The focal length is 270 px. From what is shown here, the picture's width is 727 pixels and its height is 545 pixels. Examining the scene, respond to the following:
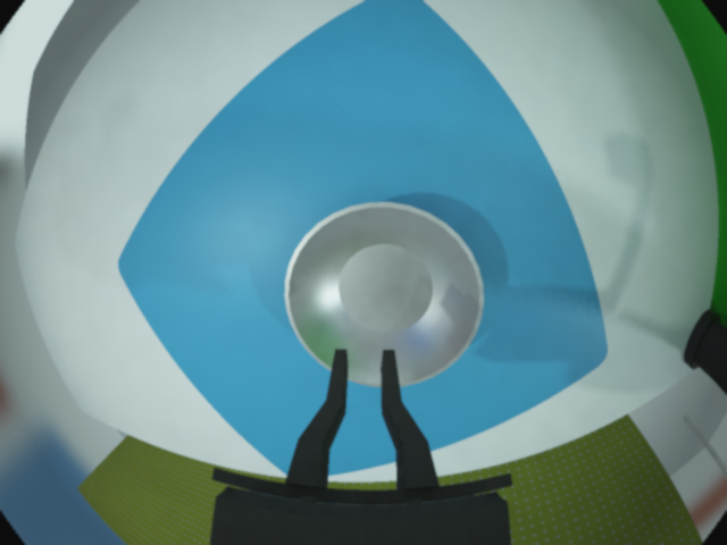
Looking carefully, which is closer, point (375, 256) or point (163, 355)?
point (375, 256)

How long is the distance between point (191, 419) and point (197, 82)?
45.4 cm

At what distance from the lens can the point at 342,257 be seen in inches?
7.83

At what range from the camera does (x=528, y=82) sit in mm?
143

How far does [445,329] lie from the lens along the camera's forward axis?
7.55 inches

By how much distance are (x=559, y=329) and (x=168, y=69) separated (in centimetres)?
47.0

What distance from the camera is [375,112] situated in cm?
17.1

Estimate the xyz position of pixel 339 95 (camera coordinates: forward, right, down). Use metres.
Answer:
(0.171, -0.018, -0.131)

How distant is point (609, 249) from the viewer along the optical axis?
16.7 centimetres

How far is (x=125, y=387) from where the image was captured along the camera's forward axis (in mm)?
354

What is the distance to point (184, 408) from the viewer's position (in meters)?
0.32

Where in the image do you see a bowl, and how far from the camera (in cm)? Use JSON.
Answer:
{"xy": [384, 292], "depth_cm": 20.5}

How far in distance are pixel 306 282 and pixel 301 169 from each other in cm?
8.5

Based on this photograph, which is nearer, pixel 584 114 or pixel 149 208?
pixel 584 114

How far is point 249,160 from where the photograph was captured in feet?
0.64

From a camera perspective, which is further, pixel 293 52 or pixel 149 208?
pixel 149 208

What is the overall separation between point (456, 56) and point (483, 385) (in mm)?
281

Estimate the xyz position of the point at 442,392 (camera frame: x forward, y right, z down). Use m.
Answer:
(0.229, 0.074, 0.113)
